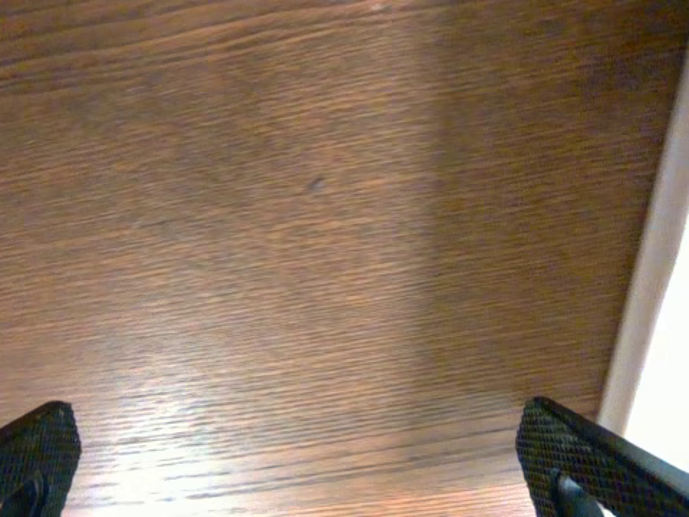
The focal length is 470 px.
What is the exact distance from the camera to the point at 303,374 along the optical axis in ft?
0.555

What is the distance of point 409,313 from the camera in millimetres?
162

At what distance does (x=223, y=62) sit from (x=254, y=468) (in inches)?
5.95

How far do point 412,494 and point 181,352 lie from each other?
0.364 ft

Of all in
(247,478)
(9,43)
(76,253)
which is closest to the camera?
(9,43)

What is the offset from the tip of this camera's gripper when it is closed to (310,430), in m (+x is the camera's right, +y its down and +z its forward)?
(-0.003, 0.032, 0.084)

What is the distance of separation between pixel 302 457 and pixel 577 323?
0.371ft

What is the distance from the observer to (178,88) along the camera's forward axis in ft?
0.431

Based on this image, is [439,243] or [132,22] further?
[439,243]

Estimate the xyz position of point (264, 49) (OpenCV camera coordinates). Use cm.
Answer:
(-2.3, -5.9, 12.9)

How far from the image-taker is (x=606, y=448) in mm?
74

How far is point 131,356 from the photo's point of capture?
16.3 centimetres

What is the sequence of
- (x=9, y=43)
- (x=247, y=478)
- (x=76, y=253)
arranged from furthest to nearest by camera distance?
(x=247, y=478) → (x=76, y=253) → (x=9, y=43)

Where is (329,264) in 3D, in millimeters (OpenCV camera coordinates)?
(-5, 2, 154)

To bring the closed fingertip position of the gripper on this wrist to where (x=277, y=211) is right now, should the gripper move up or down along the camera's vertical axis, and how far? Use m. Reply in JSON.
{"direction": "up", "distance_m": 0.049}

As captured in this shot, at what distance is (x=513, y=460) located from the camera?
18.8cm

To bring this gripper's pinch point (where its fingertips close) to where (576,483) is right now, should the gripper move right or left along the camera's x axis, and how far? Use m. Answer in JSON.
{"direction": "right", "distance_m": 0.048}

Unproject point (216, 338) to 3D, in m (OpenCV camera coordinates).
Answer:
(-0.046, 0.028, 0.162)

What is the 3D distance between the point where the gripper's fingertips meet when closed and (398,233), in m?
0.075

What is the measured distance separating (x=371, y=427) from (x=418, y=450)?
22 mm

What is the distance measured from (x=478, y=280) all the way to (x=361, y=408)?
0.064 meters

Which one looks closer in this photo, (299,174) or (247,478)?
(299,174)

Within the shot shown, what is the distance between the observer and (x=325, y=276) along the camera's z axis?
15.6 cm

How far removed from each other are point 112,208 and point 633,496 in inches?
5.72

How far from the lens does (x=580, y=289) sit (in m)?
0.162

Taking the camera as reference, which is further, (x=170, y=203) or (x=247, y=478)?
(x=247, y=478)

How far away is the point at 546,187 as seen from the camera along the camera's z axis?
0.148m
